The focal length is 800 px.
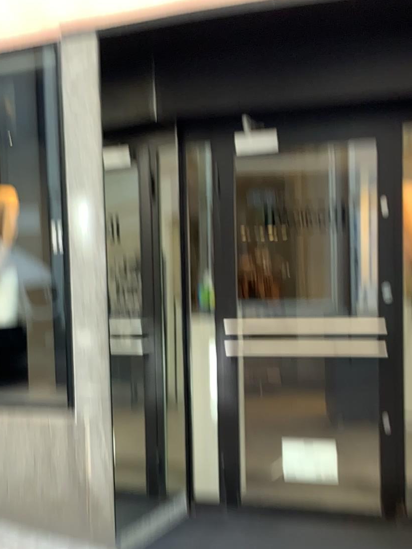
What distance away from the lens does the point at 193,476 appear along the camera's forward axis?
16.0 feet

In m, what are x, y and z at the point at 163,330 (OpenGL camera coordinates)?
(-0.27, -0.35, -4.94)

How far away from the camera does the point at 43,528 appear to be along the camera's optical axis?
13.1ft

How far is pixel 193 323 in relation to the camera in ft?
15.9

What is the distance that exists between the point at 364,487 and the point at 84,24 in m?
3.10

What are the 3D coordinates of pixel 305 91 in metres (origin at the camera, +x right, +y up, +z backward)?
(0.49, 0.91, -4.07)

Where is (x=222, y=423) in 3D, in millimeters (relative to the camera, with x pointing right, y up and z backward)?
(105, -932, -4954)

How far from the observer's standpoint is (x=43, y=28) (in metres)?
3.92

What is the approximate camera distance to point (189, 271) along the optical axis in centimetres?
483

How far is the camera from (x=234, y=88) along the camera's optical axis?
4187mm

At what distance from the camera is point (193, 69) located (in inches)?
168

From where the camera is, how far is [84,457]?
3812 mm

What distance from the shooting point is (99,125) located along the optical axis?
3990 millimetres
